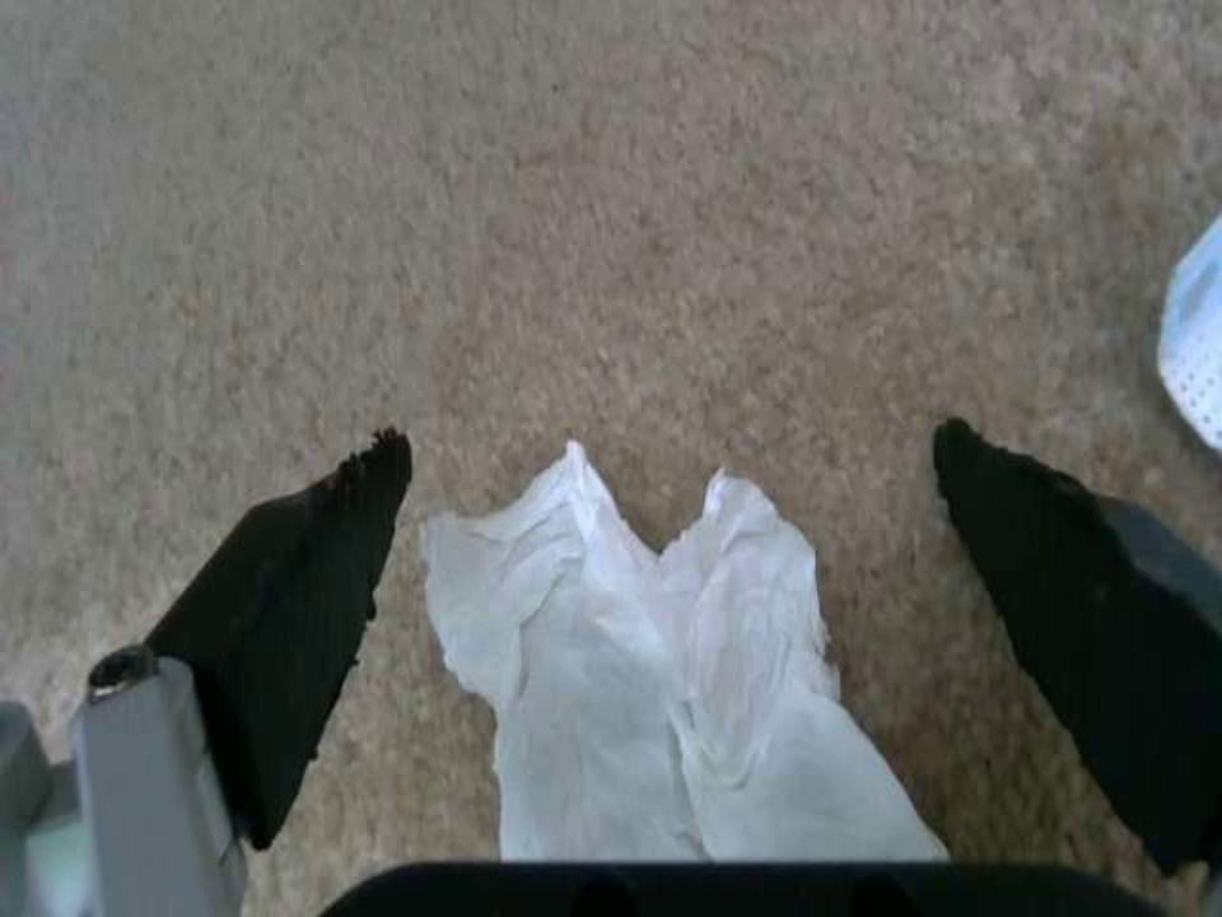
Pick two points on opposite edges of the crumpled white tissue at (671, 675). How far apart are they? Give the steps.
Physical size ≈ 6.7 cm
Edges: (497, 728), (827, 629)
Size in the image = √((827 − 497)² + (728 − 629)²) = 345 px
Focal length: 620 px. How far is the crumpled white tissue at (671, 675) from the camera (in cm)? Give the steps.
Distance from the camera = focal length × physical size ÷ size in the image = 620 × 6.7 ÷ 345 = 12.0 cm
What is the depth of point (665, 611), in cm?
12.1
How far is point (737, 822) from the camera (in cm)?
10.9
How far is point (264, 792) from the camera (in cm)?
7.4
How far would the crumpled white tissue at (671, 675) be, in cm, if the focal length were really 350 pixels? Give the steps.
Distance from the camera = focal length × physical size ÷ size in the image = 350 × 6.7 ÷ 345 = 6.8 cm
